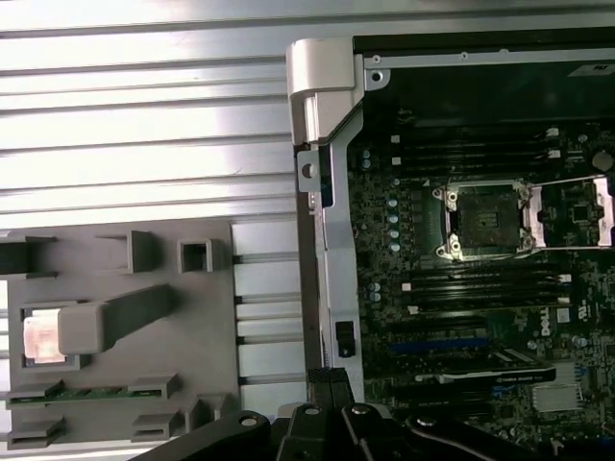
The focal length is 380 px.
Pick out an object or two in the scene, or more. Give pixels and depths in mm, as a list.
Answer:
- open socket [479,221]: 357 mm
- green memory stick [86,392]: 355 mm

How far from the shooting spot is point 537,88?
26.9cm

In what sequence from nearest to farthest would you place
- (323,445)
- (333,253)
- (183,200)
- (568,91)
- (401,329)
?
(323,445)
(333,253)
(568,91)
(401,329)
(183,200)

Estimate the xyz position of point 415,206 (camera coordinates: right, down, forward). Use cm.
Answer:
(10.1, -2.5, 35.2)

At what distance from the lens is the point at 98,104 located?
0.380 metres

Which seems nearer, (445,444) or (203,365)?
(445,444)

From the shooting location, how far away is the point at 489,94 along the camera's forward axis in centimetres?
27.5

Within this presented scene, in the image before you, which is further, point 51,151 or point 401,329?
point 51,151

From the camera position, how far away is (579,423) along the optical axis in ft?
1.174

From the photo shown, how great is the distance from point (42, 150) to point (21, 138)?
0.024 meters

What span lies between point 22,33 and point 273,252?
33.7 cm

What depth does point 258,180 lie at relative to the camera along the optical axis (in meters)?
0.379

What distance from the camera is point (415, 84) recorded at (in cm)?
24.1

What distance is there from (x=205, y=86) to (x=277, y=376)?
0.297 metres

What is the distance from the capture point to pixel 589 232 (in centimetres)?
36.1

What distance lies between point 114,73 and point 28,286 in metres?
0.227

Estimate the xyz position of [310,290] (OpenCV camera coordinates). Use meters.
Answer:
(0.005, 0.053, 0.359)

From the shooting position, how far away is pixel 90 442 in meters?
0.364
